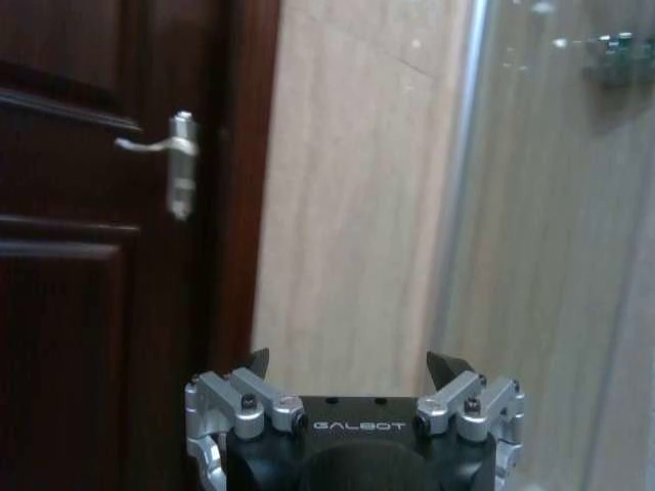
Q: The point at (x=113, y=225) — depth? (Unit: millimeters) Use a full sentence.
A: In camera coordinates, the point at (x=113, y=225) has a depth of 602 mm.
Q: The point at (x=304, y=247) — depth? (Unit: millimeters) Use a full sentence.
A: In camera coordinates, the point at (x=304, y=247) has a depth of 665 mm.
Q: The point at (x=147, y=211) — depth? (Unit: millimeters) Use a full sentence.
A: In camera coordinates, the point at (x=147, y=211) has a depth of 626 mm.
